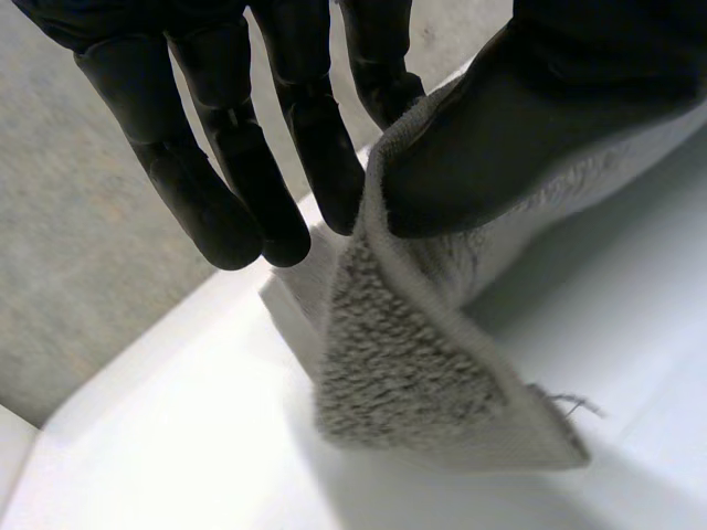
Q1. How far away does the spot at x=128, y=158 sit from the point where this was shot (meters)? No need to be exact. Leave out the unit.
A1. 0.54

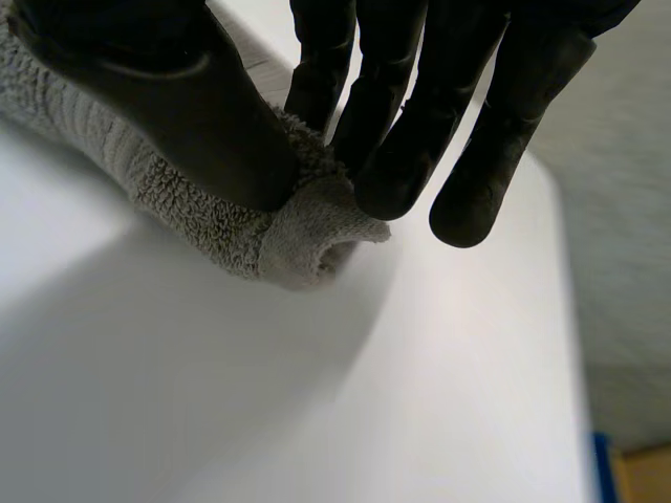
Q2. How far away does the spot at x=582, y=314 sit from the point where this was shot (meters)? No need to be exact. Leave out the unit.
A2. 0.71

